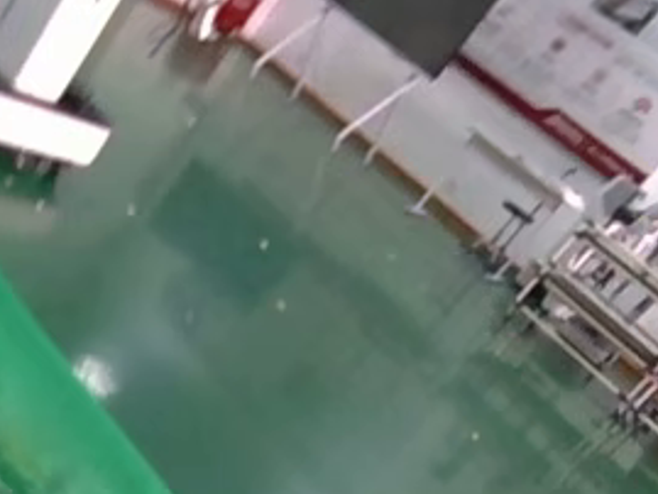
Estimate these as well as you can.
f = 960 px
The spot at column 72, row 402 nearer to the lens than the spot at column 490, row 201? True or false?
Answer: True.
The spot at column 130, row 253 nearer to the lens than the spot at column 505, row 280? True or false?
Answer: True.
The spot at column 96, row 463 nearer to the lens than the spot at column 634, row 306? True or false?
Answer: True.
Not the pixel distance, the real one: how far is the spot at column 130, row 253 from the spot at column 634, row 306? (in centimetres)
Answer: 353
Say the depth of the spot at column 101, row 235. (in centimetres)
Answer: 320
